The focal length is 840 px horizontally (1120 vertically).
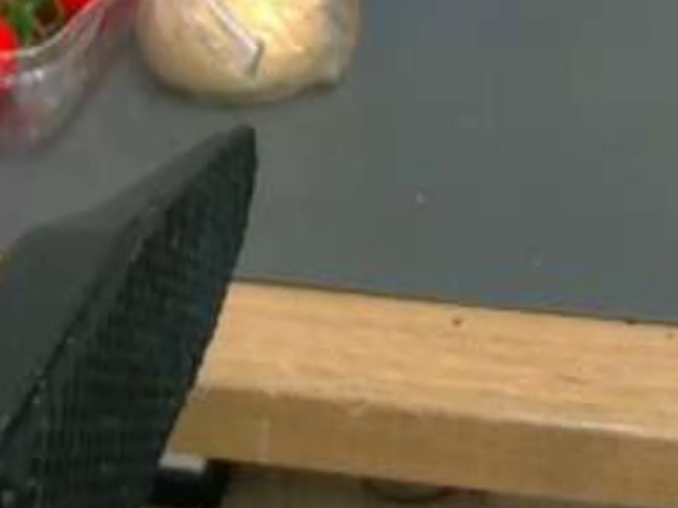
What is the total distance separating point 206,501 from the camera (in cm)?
119.7

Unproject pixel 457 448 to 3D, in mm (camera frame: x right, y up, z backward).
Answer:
(30, -37, -212)

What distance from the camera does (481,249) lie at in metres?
0.259

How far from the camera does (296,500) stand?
1.208 meters

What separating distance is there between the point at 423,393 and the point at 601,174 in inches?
4.28

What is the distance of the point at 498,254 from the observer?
0.844 feet

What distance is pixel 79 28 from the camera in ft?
1.078

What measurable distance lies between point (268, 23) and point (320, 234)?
0.279 ft

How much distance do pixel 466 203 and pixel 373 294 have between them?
0.161 ft

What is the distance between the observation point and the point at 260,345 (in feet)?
0.778

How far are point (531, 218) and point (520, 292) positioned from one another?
3.4cm

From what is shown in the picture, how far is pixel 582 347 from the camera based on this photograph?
0.734ft

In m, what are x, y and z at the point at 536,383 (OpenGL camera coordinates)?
(0.052, -0.026, -0.216)

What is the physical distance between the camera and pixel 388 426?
0.216m

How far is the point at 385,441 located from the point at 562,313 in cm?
5.9

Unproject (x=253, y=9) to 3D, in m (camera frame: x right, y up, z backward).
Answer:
(-0.032, 0.070, -0.326)

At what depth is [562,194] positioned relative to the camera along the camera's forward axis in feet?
0.914
